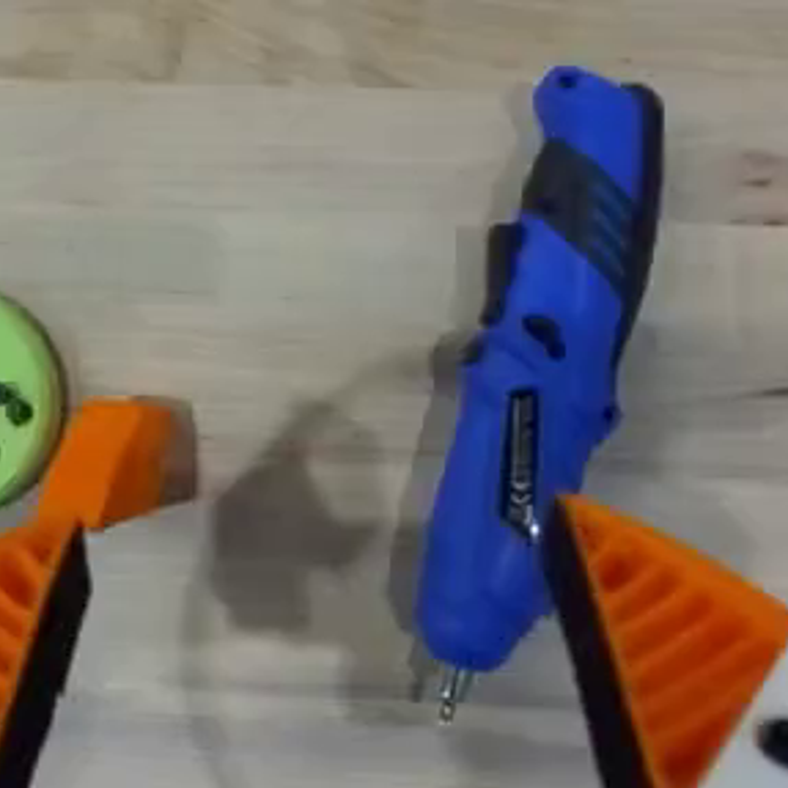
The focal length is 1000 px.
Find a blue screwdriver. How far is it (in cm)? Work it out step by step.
Position in the image: (569, 256)
Endpoints: (481, 672), (605, 81)
Size in the image = sqrt((605 - 481)^2 + (672 - 81)^2) = 604 px
Physical size ≈ 19.9 cm
Depth = focal length * physical size / size in the image = 1000 * 19.9 / 604 = 32.9 cm
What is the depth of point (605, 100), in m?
0.327
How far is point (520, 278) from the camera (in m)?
0.333
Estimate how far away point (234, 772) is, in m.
0.384
